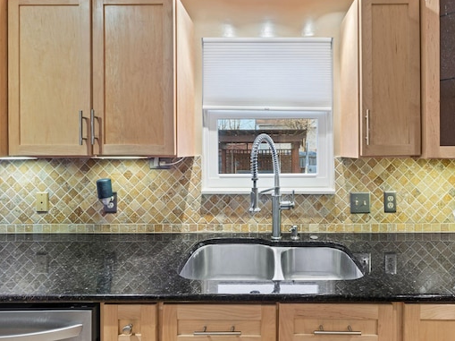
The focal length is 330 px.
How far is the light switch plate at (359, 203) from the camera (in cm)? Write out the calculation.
Opposite edges: (359, 192), (359, 213)
Actual span ≈ 11.8 cm
Span in the image = 213 − 192 = 21 px
Depth = focal length × actual span ÷ span in the image = 330 × 11.8 ÷ 21 = 185.4 cm
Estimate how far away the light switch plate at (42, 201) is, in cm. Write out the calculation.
Opposite edges: (42, 192), (42, 212)
Actual span ≈ 11.2 cm
Span in the image = 212 − 192 = 20 px
Depth = focal length × actual span ÷ span in the image = 330 × 11.2 ÷ 20 = 184.8 cm
